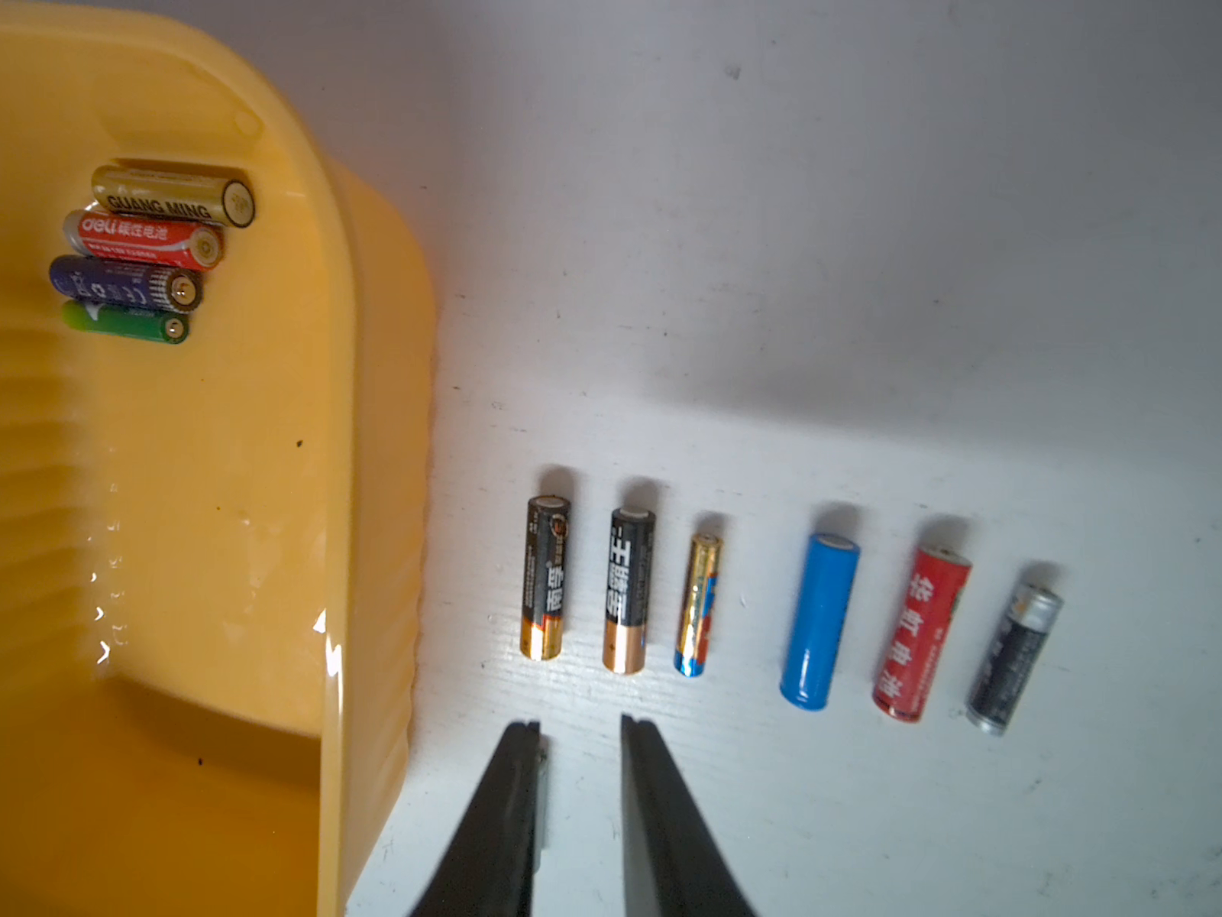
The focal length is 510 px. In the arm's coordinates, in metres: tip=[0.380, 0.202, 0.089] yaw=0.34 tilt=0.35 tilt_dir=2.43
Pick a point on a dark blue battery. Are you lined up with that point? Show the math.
Dark blue battery: pixel (829, 575)
Spot straight below the gripper: (610, 597)
Offset right in the picture ≈ 0.063 m
Offset up in the picture ≈ 0.012 m
Picture right, in the arm's axes = (cos(yaw), sin(yaw)) = (cos(0.34), sin(0.34)) = (0.943, 0.333)
Picture up, in the arm's axes = (-sin(yaw), cos(yaw)) = (-0.333, 0.943)
Move = offset right * picture right + offset up * picture up = 0.063 * (0.943, 0.333) + 0.012 * (-0.333, 0.943) = (0.055, 0.032) m
New position = tip + move = (0.380, 0.202) + (0.055, 0.032) = (0.435, 0.234) m
Length of the move = sqrt(0.055^2 + 0.032^2) = 0.064 m
Lined up (within 0.02 m)? 0.064 >= 0.02, so no
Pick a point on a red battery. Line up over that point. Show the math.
Red battery: pixel (941, 571)
Spot straight below the gripper: (610, 597)
Offset right in the picture ≈ 0.091 m
Offset up in the picture ≈ 0.015 m
Picture right, in the arm's axes = (cos(yaw), sin(yaw)) = (cos(0.34), sin(0.34)) = (0.943, 0.333)
Picture up, in the arm's axes = (-sin(yaw), cos(yaw)) = (-0.333, 0.943)
Move = offset right * picture right + offset up * picture up = 0.091 * (0.943, 0.333) + 0.015 * (-0.333, 0.943) = (0.081, 0.044) m
New position = tip + move = (0.380, 0.202) + (0.081, 0.044) = (0.461, 0.246) m
Length of the move = sqrt(0.081^2 + 0.044^2) = 0.092 m
Lined up before the move (within 0.02 m)? 0.092 >= 0.02, so no
